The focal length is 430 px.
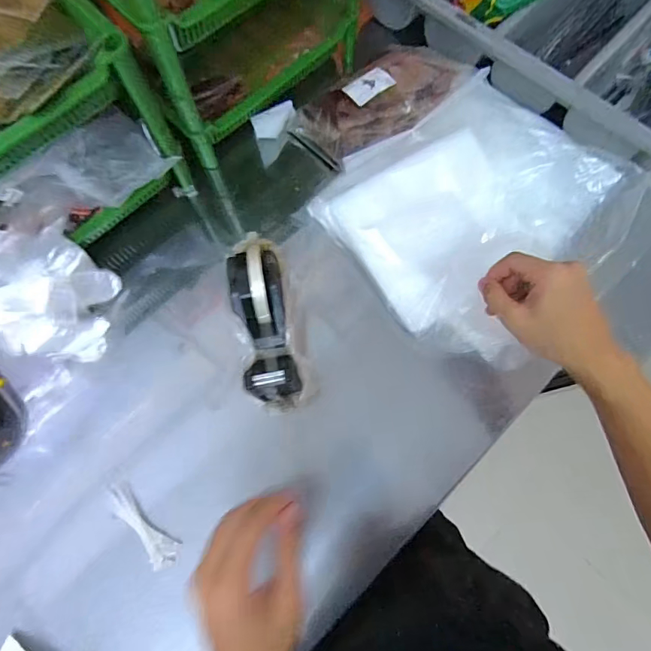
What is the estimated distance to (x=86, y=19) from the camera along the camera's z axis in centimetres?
40.7

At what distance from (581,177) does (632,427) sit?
344mm

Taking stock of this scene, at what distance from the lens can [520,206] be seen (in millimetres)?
542

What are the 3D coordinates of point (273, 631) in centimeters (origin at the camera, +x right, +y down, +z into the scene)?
(-3.6, 21.1, 29.7)

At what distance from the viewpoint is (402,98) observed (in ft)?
1.787

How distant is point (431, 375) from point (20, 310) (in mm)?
530

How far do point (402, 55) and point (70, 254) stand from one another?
19.46 inches

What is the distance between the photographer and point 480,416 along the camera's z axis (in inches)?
25.42

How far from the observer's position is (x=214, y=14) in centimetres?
44.7

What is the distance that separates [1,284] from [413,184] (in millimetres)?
483

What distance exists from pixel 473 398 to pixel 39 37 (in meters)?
0.662

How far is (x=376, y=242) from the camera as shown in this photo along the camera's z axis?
52.3cm

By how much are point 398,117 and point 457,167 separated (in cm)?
9.7

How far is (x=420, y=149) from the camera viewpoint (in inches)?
21.27

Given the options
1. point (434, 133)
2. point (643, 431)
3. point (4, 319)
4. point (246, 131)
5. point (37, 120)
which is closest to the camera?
point (643, 431)

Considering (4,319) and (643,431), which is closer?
(643,431)

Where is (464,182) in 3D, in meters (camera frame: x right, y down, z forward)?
(0.176, -0.181, 0.545)

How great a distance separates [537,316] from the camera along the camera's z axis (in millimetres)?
373

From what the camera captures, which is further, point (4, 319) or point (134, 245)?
point (134, 245)

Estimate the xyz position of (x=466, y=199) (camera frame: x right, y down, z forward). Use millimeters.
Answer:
(178, -159, 543)

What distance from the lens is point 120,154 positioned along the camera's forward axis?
0.451 metres

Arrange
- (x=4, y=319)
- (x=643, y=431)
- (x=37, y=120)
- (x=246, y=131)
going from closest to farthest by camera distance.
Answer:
(x=643, y=431), (x=37, y=120), (x=4, y=319), (x=246, y=131)

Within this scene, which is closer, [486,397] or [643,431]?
[643,431]
